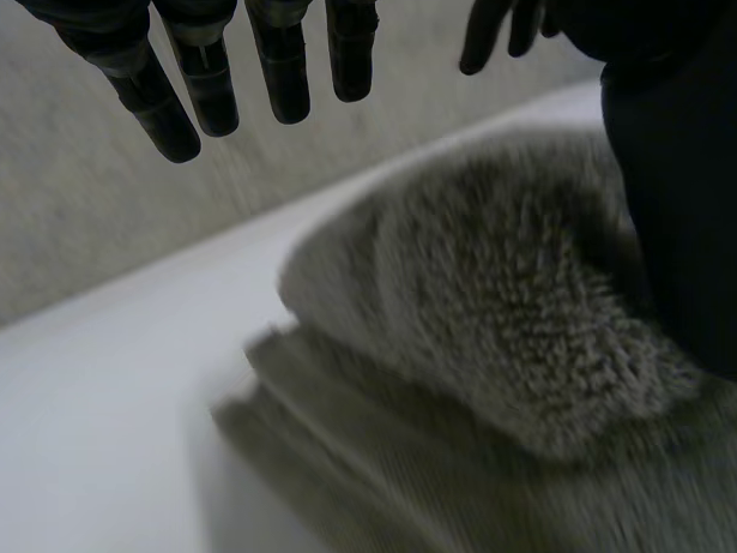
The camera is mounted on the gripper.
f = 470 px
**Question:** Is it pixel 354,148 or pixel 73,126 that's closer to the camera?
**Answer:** pixel 73,126

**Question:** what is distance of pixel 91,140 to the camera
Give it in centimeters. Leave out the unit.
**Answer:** 55.9

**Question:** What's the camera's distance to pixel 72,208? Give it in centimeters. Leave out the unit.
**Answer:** 56.4

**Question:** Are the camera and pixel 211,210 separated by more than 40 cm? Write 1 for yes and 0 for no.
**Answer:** 1

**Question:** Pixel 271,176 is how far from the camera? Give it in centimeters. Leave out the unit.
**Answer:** 66.9

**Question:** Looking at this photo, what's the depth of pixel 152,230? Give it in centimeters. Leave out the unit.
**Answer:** 61.1

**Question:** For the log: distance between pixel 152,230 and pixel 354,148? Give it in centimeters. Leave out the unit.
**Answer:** 31.2

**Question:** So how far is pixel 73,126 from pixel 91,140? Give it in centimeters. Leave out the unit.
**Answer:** 2.3

